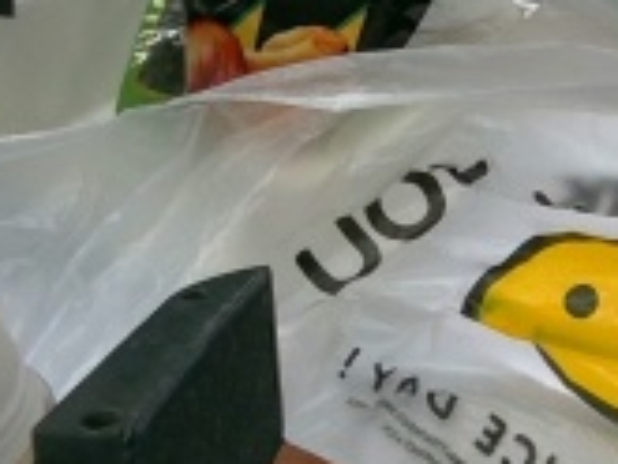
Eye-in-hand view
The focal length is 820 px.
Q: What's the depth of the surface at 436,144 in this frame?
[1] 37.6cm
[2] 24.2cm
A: 2
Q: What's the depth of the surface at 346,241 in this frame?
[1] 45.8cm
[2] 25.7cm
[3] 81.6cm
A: 2
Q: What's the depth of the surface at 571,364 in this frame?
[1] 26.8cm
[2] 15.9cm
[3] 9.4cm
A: 1
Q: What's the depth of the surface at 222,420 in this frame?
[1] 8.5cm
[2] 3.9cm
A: 1
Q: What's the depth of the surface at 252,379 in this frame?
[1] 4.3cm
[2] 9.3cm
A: 2
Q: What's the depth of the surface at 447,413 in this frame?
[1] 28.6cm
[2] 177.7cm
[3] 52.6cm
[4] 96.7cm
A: 1
